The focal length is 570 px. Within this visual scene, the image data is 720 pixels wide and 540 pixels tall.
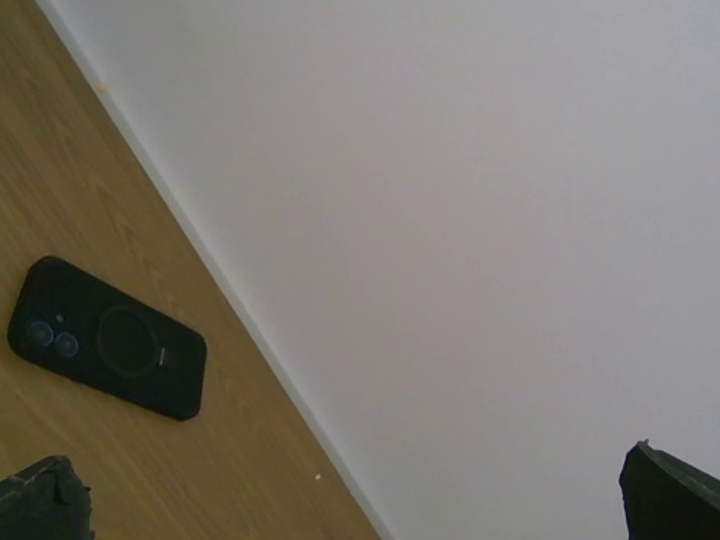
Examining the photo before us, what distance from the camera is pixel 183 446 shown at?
0.421m

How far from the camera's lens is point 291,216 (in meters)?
0.513

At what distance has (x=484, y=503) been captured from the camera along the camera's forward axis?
58.5 centimetres

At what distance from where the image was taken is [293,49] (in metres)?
0.452

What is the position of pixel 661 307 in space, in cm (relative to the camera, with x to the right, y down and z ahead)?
(24.0, 3.0, 45.2)

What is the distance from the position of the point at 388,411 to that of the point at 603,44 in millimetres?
375

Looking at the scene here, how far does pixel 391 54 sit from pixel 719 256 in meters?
0.288

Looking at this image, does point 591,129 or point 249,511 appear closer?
point 591,129

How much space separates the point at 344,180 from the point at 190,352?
0.624 ft

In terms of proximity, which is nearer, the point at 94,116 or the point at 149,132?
the point at 94,116

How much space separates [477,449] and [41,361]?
0.400 metres

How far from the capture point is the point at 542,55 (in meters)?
0.403

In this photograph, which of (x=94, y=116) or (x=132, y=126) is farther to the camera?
(x=132, y=126)

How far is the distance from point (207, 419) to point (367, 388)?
0.173m

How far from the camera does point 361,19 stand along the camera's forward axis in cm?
42.8

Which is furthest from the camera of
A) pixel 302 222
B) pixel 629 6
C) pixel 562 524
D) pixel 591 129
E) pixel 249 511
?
pixel 562 524

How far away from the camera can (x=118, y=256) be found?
17.24 inches

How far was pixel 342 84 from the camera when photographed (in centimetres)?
45.2

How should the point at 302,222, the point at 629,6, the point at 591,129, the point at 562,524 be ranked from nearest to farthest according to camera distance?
the point at 629,6, the point at 591,129, the point at 302,222, the point at 562,524

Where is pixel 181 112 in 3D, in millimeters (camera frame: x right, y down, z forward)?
(-158, -139, 503)

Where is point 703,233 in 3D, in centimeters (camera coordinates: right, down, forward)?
(25.4, -2.7, 42.1)

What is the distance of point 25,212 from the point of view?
38.4 centimetres

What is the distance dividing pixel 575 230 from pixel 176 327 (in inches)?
12.74
